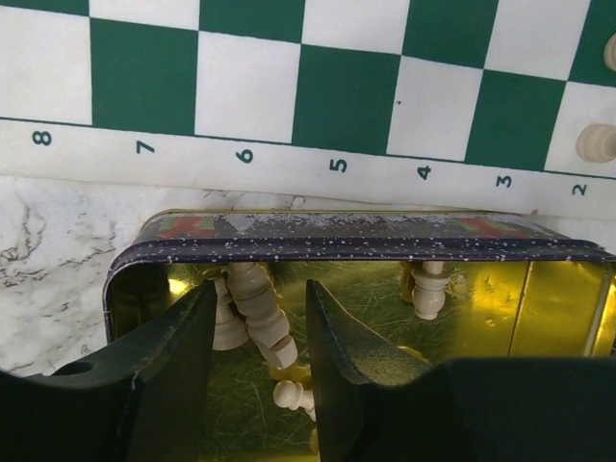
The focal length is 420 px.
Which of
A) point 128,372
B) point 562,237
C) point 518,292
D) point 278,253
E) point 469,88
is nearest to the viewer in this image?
point 128,372

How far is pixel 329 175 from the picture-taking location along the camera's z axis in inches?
6.62

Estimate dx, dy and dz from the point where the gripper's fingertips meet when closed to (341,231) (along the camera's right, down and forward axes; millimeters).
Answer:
(28, -20, -14)

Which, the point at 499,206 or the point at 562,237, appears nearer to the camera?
the point at 562,237

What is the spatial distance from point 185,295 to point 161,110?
2.88 inches

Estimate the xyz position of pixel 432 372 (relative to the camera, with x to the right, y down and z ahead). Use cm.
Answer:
(1.1, 1.3, 3.8)

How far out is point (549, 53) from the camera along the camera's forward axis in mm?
170

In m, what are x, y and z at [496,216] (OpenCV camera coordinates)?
(0.078, -0.006, 0.179)

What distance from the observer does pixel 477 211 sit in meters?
0.185

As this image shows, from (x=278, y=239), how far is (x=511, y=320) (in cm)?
13.5

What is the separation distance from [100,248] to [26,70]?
6.9cm

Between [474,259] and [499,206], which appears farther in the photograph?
[499,206]

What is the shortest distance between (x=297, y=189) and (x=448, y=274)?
71 millimetres

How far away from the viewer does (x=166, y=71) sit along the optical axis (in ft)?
0.483

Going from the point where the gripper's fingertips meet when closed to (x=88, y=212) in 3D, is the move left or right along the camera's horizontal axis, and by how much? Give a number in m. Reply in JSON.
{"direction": "left", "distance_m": 0.069}

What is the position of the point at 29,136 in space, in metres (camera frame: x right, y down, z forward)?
(-0.102, -0.035, 0.145)

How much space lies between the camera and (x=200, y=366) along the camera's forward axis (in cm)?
11.0

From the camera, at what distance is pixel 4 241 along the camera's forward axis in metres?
0.154

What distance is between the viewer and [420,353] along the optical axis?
0.198m

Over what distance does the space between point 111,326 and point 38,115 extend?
0.085 metres

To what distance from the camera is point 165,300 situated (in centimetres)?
16.6

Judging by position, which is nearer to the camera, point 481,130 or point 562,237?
point 562,237

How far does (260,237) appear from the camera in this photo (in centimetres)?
12.5

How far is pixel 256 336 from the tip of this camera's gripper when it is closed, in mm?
27

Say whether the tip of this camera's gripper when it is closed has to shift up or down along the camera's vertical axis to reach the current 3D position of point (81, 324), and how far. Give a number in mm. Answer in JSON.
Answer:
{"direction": "down", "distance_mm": 19}

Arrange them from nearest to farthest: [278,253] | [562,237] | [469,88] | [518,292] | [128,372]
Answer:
[128,372] < [278,253] < [562,237] < [469,88] < [518,292]

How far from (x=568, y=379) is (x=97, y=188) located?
0.160 metres
